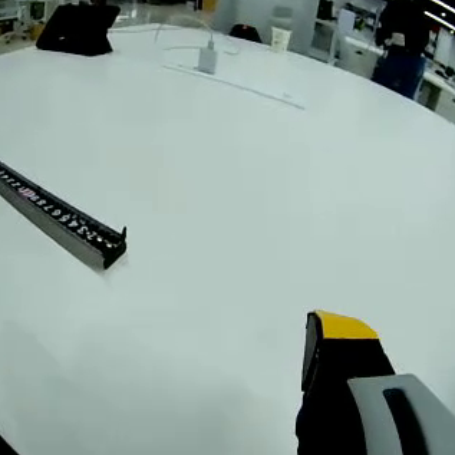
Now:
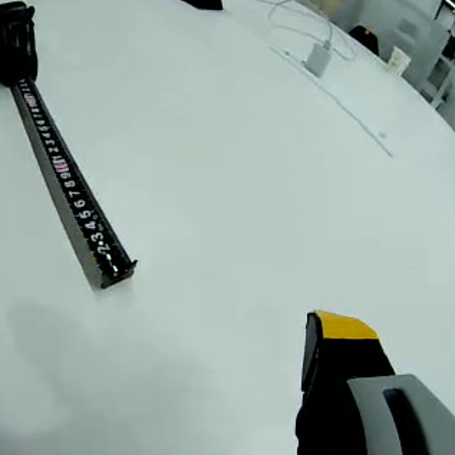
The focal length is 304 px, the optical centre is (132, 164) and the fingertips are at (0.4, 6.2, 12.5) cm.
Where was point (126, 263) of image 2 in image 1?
[117, 238]
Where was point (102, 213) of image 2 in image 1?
[79, 211]
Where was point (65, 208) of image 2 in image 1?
[44, 220]
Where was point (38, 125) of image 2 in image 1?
out of view
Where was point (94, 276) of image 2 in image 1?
[92, 258]
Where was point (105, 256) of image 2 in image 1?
[96, 240]
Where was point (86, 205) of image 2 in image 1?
[63, 212]
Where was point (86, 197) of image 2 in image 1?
[60, 206]
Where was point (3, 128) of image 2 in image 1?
out of view
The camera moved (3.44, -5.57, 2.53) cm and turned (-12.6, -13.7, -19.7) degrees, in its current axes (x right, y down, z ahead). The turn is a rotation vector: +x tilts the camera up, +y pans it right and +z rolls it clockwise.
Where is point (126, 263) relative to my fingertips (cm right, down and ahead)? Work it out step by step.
Same point in image 1: (117, 238)
Lens distortion: small
Without the rotation = (117, 238) rotated by (12.6, 13.7, 19.7) degrees = (176, 174)
Disparity in y = 174 − 263 = -89 px
Pixels from centre = 174 − 164 = 10 px
Depth = (focal length × move down − pixels from centre × move ahead) ÷ disparity = (304 × (-5.57) − 10 × 2.53) ÷ (-89) = (-1693.28 − 25.3) ÷ (-89) = -1718.58 ÷ (-89) = 19.3 cm
Right of the camera ≈ -0.4 cm
Down from the camera ≈ 6.5 cm
From the fingertips = (right, down, depth) − fingertips = (-0.4, 6.5, 19.3) − (0.4, 6.2, 12.5) = (-0.8, 0.3, 6.8) cm
Between the fingers? no
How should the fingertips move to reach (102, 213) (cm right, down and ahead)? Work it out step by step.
Same point in image 1: (79, 211)
Lens distortion: small
Without the rotation = (79, 211) rotated by (12.6, 13.7, 19.7) degrees = (150, 137)
Disparity in y = 137 − 213 = -76 px
Pixels from centre = 137 − 164 = -27 px
Depth = (focal length × move down − pixels from centre × move ahead) ÷ disparity = (304 × (-5.57) − (-27) × 2.53) ÷ (-76) = (-1693.28 − (-68.31)) ÷ (-76) = -1624.97 ÷ (-76) = 21.4 cm
Right of the camera = (x − centre x) × depth ÷ focal length = (102 − 132) × 21.4 ÷ 304 = -2.1 cm
Down from the camera = (y − centre y) × depth ÷ focal length = (213 − 164) × 21.4 ÷ 304 = 3.4 cm
From the fingertips = (right, down, depth) − fingertips = (-2.1, 3.4, 21.4) − (0.4, 6.2, 12.5) = (-2.5, -2.8, 8.9) cm
Between the fingers? no
